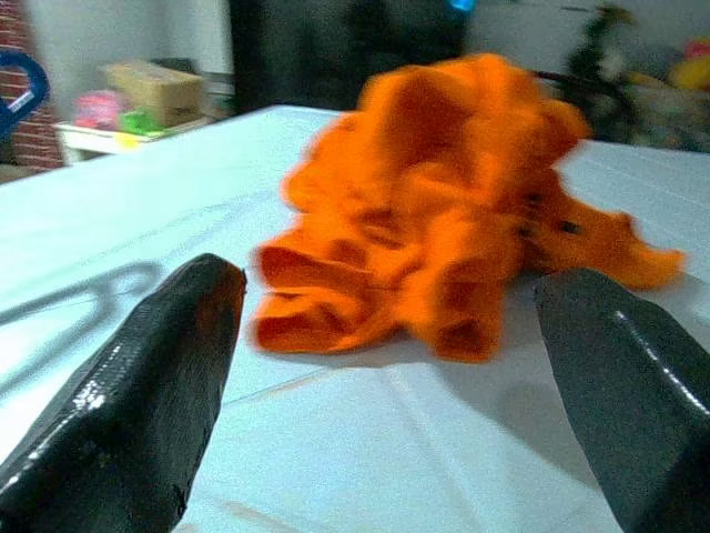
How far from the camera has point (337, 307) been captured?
0.24 metres

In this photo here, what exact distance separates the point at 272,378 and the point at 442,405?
0.08 meters

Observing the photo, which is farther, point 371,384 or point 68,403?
point 371,384

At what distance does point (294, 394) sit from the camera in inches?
8.06

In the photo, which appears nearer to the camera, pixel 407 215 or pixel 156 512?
pixel 156 512

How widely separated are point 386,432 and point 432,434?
0.064 ft

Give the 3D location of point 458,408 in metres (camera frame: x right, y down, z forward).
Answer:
(0.048, 0.067, 0.205)

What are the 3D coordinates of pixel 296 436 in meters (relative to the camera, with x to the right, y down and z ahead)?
(-0.024, 0.073, 0.185)

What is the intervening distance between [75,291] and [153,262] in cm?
4.9

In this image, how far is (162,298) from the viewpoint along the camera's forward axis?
0.07m

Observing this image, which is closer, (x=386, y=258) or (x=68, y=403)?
(x=68, y=403)

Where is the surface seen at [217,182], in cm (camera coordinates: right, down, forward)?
(-13.4, -7.7, 44.3)

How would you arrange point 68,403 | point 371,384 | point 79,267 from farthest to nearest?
1. point 79,267
2. point 371,384
3. point 68,403

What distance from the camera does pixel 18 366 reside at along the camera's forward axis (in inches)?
8.20

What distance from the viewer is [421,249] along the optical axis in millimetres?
228

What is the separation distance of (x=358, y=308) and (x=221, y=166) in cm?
32.0

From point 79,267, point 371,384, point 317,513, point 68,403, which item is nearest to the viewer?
point 68,403

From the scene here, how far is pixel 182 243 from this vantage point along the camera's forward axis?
0.32 meters

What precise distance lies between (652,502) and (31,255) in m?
0.35

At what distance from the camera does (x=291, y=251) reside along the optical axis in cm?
26.0

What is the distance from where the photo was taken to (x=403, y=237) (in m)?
0.24

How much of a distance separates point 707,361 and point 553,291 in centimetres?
3.1

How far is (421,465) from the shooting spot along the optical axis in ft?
0.58
